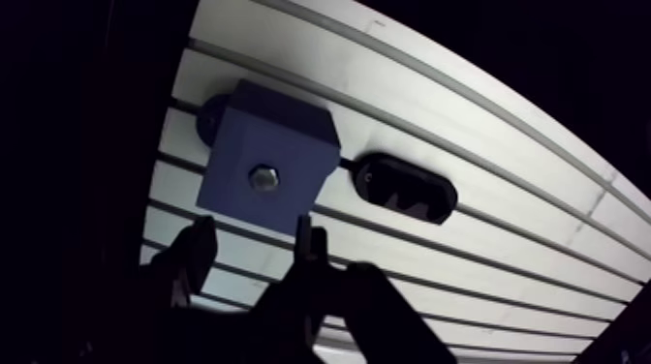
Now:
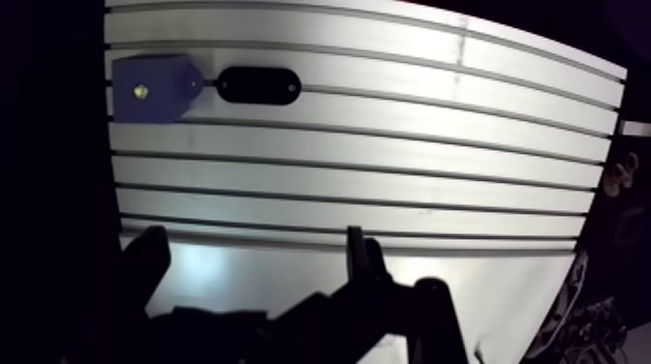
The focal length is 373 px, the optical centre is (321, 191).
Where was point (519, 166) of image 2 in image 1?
[576, 303]
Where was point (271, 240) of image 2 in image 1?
[330, 337]
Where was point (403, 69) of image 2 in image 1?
[547, 209]
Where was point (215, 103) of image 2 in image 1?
[337, 190]
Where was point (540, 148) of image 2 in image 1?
[597, 290]
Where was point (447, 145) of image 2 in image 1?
[538, 281]
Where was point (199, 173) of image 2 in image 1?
[276, 262]
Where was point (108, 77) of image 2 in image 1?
[178, 96]
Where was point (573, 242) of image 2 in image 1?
[575, 358]
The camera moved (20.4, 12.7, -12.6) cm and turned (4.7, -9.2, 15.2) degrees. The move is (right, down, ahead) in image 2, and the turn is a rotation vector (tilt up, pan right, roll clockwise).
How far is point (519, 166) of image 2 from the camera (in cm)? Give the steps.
In image 1: (576, 303)
Lens distortion: too large to triangulate
Depth by eye ≈ 50.7 cm
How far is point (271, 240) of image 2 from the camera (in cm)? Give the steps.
In image 1: (330, 337)
Lens distortion: too large to triangulate
Depth by eye ≈ 53.8 cm
